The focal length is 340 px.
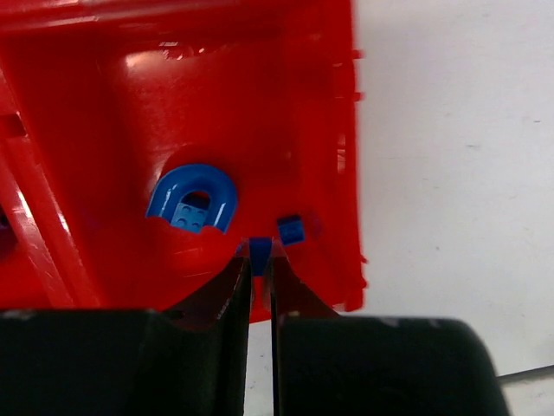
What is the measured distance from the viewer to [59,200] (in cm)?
12.0

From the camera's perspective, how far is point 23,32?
0.096 meters

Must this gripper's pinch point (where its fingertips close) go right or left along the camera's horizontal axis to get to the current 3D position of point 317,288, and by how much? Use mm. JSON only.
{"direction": "right", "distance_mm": 30}

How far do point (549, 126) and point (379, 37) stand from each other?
0.444ft

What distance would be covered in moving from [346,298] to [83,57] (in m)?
0.160

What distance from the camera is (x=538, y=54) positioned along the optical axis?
201mm

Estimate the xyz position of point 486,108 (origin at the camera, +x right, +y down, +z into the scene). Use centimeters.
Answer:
(13.3, -6.4, 21.1)

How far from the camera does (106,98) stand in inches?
6.56

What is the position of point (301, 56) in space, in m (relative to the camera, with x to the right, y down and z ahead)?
(0.012, -0.070, 0.153)

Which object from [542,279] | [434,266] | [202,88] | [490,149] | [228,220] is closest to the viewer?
[202,88]

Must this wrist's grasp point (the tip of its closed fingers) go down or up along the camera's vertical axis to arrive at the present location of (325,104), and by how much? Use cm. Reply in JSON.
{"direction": "up", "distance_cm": 5.7}

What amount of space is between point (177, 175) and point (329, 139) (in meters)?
0.089

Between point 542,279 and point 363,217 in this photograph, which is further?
point 542,279

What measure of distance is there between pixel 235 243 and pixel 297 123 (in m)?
0.086

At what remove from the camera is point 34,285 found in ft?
0.690

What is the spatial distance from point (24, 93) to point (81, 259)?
0.061 metres

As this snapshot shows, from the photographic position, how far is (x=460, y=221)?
0.802 ft

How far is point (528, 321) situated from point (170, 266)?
1.024ft

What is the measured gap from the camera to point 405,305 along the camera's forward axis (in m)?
0.272

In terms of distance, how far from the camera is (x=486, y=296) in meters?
0.281

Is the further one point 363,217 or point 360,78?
point 363,217

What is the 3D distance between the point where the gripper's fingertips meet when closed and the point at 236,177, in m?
0.068

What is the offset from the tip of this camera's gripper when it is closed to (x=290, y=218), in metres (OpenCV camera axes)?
(0.015, -0.012, 0.067)

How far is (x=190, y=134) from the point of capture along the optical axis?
18.9 cm

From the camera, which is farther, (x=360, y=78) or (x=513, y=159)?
(x=513, y=159)

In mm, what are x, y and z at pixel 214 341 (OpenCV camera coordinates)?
(-12, 26, 67)

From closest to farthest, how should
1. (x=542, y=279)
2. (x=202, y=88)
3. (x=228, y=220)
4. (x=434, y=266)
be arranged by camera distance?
(x=202, y=88)
(x=228, y=220)
(x=434, y=266)
(x=542, y=279)
